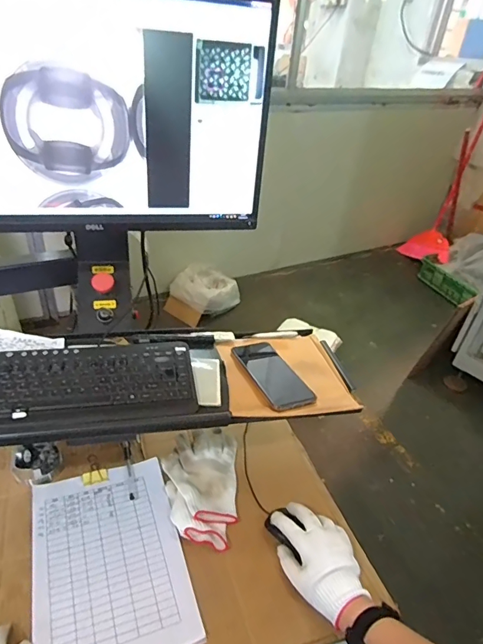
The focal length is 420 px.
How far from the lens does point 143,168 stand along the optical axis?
65.2 centimetres

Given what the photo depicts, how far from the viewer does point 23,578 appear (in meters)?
0.56

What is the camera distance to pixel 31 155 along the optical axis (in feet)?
1.98

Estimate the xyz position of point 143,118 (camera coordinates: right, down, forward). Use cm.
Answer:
(-14.6, -29.8, 62.6)

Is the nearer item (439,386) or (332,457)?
(332,457)

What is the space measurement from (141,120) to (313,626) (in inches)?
29.60

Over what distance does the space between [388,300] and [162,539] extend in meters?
2.12

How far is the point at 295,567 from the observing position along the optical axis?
1.920ft

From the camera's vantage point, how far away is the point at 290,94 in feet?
7.07

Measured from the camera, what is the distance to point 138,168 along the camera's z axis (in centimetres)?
65.3

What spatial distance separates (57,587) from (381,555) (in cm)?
108.4

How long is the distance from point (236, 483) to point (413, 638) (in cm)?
32.9

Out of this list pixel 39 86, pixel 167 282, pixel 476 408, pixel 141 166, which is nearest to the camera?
pixel 39 86

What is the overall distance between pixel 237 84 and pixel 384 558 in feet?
4.43

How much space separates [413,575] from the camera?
126.0 centimetres

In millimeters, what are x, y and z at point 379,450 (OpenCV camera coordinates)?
(518, 486, 1589)

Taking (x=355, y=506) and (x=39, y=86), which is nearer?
(x=39, y=86)

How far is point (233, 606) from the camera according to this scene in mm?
559

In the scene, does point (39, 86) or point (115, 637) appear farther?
point (39, 86)

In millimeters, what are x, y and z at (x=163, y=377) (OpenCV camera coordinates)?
(-121, 86, 635)

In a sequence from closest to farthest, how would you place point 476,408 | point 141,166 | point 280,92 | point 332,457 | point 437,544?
1. point 141,166
2. point 437,544
3. point 332,457
4. point 476,408
5. point 280,92

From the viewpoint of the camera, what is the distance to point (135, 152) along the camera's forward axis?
639mm

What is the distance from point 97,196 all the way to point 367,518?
128.4 cm
